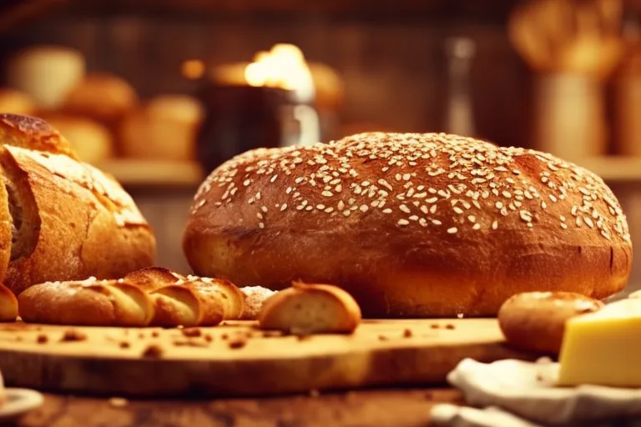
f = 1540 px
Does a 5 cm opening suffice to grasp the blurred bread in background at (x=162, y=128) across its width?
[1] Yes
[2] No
[2] No
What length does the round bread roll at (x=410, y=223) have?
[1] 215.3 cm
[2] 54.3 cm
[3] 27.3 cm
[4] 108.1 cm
[3] 27.3 cm
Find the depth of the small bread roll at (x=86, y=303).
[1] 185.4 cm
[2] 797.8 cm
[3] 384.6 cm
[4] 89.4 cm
[4] 89.4 cm
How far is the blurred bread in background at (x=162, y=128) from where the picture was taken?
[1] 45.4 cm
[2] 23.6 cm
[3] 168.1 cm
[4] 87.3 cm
[3] 168.1 cm
